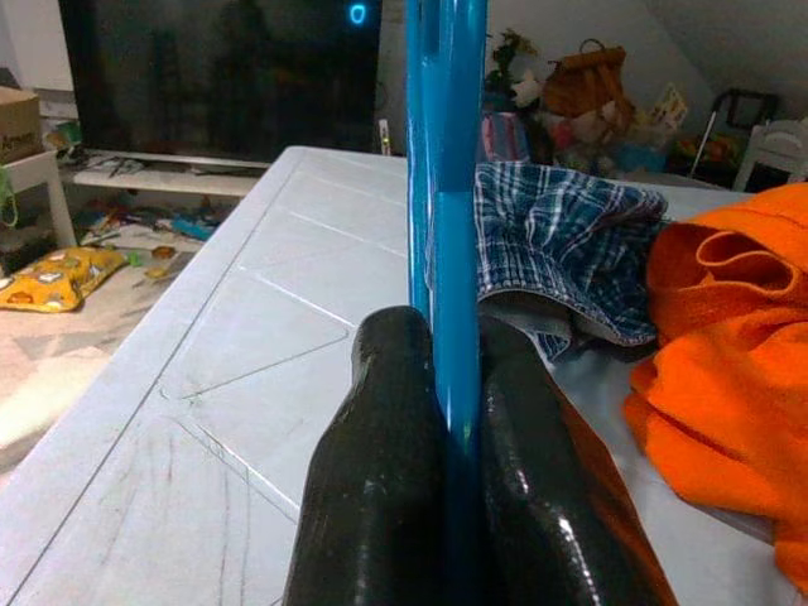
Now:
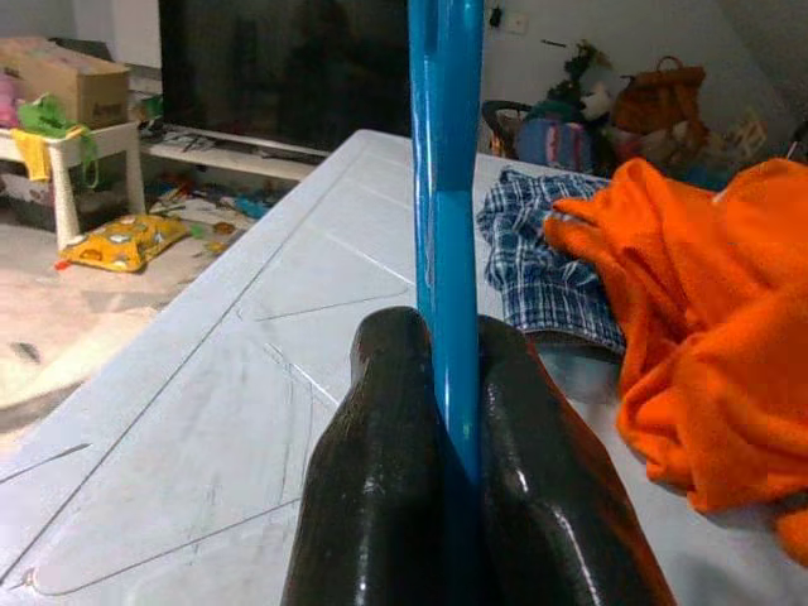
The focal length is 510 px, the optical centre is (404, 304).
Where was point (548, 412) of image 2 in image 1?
on the gripper
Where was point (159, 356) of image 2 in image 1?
[70, 463]
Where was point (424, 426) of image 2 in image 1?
on the gripper
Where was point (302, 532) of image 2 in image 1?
on the gripper
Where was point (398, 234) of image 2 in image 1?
[335, 266]
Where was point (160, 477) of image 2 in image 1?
out of view
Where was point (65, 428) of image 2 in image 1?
out of view
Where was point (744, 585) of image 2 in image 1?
out of view
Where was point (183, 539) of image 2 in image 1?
out of view
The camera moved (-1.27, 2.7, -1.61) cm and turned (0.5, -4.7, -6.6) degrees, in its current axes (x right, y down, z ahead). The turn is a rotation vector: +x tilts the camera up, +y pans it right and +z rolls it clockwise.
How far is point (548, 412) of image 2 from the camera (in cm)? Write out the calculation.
Match in image 1: it moves with the camera, so can't triangulate
Depth ≈ 6.6 cm
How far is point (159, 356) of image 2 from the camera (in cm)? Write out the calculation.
Match in image 1: (70, 463)
Lens distortion: small
Without the rotation = (70, 463) rotated by (-0.5, 4.7, 6.6) degrees = (111, 425)
Parallax in y = 425 - 356 = 69 px
Pixels from centre = 425 - 304 = 121 px
Depth = (focal length * move down - pixels from centre * move ahead) / parallax = (510 * 2.7 - 121 * (-1.61)) / 69 = (1377 - (-194.81)) / 69 = 1571.81 / 69 = 22.8 cm
